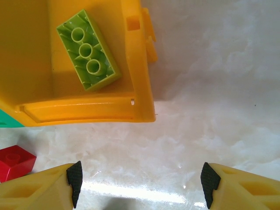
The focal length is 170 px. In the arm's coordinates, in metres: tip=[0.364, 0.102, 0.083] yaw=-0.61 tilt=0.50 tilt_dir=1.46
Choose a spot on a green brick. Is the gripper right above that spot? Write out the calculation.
Green brick: pixel (88, 49)
Spot straight below the gripper: (159, 142)
Gap right in the image ≈ -0.061 m
Gap up in the image ≈ 0.085 m
Image right, in the arm's axes = (cos(yaw), sin(yaw)) = (cos(-0.61), sin(-0.61)) = (0.820, -0.573)
Image up, in the arm's axes = (-sin(yaw), cos(yaw)) = (0.573, 0.820)
Move = gap right × image right + gap up × image up = -0.061 × (0.820, -0.573) + 0.085 × (0.573, 0.820) = (-0.001, 0.105) m
Goal = tip + move = (0.364, 0.102) + (-0.001, 0.105) = (0.363, 0.207) m
Length of the move = √((-0.001)² + 0.105²) = 0.105 m
Lined up (within 0.02 m)? 0.105 ≥ 0.02, so no
